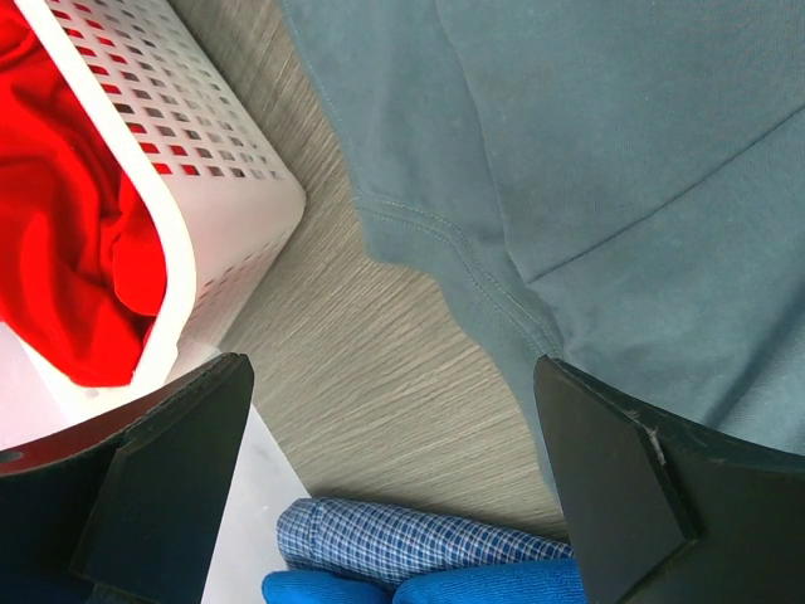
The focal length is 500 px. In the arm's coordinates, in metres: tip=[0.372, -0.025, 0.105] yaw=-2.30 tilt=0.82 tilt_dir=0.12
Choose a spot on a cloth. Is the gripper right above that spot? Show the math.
Cloth: at (82, 261)
Spot straight below the gripper: (524, 288)
Error right in the image ~ -0.198 m
Error up in the image ~ 0.000 m
Image right, in the arm's axes = (cos(yaw), sin(yaw)) = (cos(-2.30), sin(-2.30)) = (-0.666, -0.746)
Image up, in the arm's axes = (-sin(yaw), cos(yaw)) = (0.746, -0.666)
Move = error right * image right + error up * image up = -0.198 * (-0.666, -0.746) + 0.000 * (0.746, -0.666) = (0.132, 0.148) m
Goal = tip + move = (0.372, -0.025) + (0.132, 0.148) = (0.504, 0.123) m
Length of the move = sqrt(0.132**2 + 0.148**2) = 0.198 m
Lined up (within 0.02 m)? 0.198 >= 0.02, so no
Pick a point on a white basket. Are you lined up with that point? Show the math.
White basket: at (224, 201)
Spot straight below the gripper: (524, 288)
Error right in the image ~ -0.111 m
Error up in the image ~ 0.035 m
Image right, in the arm's axes = (cos(yaw), sin(yaw)) = (cos(-2.30), sin(-2.30)) = (-0.666, -0.746)
Image up, in the arm's axes = (-sin(yaw), cos(yaw)) = (0.746, -0.666)
Move = error right * image right + error up * image up = -0.111 * (-0.666, -0.746) + 0.035 * (0.746, -0.666) = (0.100, 0.059) m
Goal = tip + move = (0.372, -0.025) + (0.100, 0.059) = (0.472, 0.034) m
Length of the move = sqrt(0.100**2 + 0.059**2) = 0.116 m
Lined up (within 0.02 m)? 0.116 >= 0.02, so no
